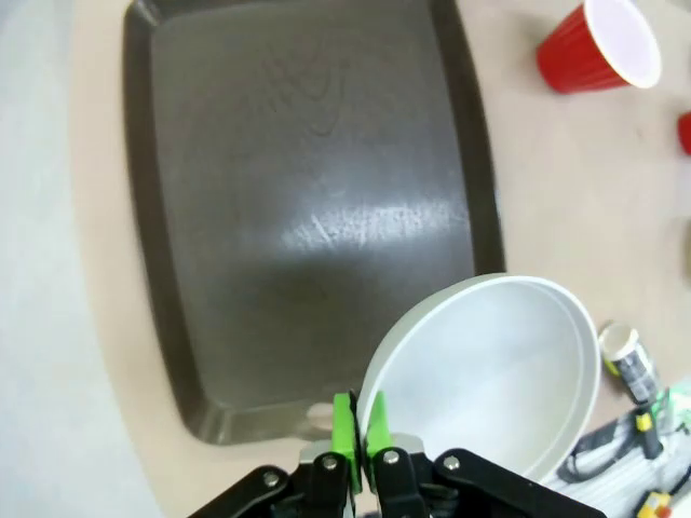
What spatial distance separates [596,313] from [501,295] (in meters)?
0.328

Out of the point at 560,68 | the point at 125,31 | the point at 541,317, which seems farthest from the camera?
the point at 560,68

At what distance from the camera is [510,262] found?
1.126 ft

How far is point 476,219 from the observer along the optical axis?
1.066 feet

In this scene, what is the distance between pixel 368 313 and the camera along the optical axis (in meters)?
0.322

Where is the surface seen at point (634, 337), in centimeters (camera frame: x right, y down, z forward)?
(30.7, 7.7, 33.1)

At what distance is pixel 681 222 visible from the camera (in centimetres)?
38.9

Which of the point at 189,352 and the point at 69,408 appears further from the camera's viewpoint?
the point at 69,408

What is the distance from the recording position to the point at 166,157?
0.281 meters

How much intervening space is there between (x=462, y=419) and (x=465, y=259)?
20.5 cm

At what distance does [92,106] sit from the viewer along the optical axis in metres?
0.264

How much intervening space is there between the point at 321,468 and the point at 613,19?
385 mm

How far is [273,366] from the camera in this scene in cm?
31.3

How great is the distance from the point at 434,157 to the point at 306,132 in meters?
0.109

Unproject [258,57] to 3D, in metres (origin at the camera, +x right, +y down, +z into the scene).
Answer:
(-0.071, -0.170, 0.286)

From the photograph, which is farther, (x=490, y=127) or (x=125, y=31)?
(x=490, y=127)

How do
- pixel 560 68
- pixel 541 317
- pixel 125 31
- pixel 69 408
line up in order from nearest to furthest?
pixel 541 317 < pixel 125 31 < pixel 560 68 < pixel 69 408

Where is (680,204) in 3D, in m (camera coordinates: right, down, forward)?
(0.456, -0.082, 0.387)

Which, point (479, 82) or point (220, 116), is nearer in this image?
point (220, 116)

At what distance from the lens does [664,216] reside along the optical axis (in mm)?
381

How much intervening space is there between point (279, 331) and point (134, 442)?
180 mm

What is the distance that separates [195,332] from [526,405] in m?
0.250

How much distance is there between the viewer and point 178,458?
1.007 ft
